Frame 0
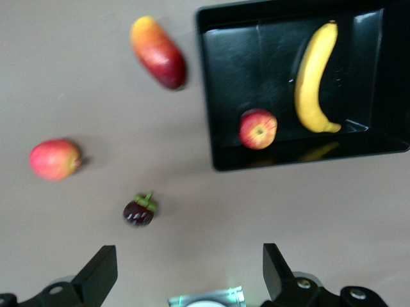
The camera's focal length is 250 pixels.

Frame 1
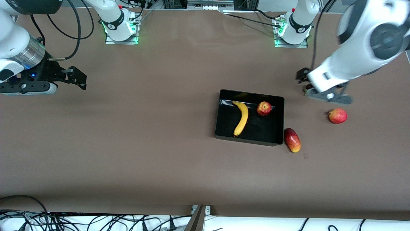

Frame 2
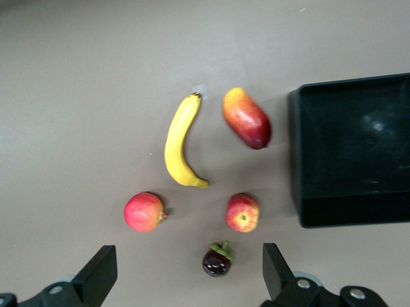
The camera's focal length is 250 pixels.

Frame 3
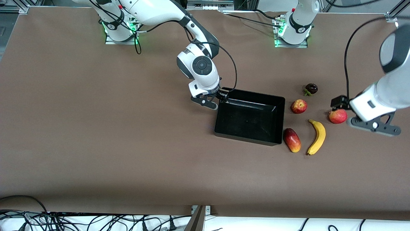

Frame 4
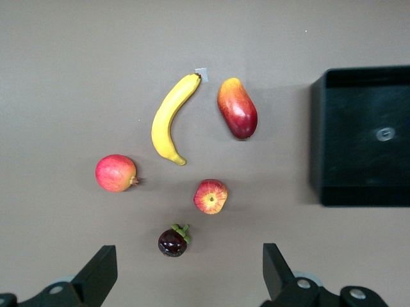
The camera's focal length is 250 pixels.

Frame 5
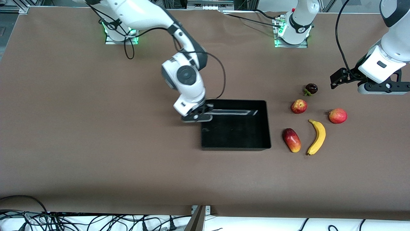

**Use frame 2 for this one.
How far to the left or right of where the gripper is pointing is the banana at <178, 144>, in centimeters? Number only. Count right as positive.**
-4.3

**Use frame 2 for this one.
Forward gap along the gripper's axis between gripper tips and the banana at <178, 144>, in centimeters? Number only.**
31.1

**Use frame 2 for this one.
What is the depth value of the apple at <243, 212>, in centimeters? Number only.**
47.2

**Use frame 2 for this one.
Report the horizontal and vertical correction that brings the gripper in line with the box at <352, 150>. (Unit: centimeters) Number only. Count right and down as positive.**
[29.6, -4.5]

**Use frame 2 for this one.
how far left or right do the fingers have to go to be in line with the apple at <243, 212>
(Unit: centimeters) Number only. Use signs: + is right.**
7.8

